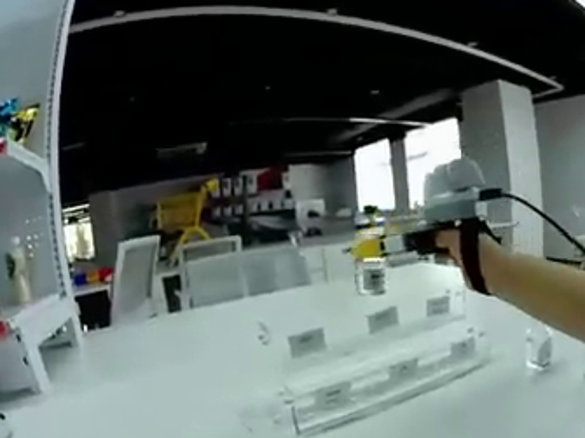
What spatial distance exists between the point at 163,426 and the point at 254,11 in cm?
293.6

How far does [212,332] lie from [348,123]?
5386 mm

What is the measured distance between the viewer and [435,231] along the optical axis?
1.367 ft

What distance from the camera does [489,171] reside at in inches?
166.07

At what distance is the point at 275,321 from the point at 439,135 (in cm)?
506.2

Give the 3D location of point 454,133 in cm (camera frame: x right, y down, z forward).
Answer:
(231.1, -135.3, 502.9)

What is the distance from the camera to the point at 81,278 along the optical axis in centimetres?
262.4

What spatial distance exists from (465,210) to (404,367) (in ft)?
0.74

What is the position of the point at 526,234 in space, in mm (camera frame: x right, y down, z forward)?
(2875, 85, 3959)

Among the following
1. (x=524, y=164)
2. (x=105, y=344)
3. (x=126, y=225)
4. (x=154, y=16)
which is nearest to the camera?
(x=105, y=344)

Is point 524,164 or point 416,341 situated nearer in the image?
point 416,341

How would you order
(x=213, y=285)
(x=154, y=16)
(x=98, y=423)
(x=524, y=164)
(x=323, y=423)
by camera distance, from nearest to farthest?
1. (x=323, y=423)
2. (x=98, y=423)
3. (x=213, y=285)
4. (x=154, y=16)
5. (x=524, y=164)

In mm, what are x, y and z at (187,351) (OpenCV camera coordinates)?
(-245, 284, 775)

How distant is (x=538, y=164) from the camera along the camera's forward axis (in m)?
4.08

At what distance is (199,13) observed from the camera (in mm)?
2517

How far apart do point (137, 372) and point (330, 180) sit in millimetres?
4944

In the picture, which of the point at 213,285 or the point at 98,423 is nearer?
the point at 98,423

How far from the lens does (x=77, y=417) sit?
489 millimetres

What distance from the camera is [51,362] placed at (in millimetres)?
801

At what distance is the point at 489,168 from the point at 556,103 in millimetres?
1802

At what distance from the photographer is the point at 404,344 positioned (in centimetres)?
48.8

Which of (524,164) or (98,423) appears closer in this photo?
(98,423)

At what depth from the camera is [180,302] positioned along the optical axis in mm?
2516
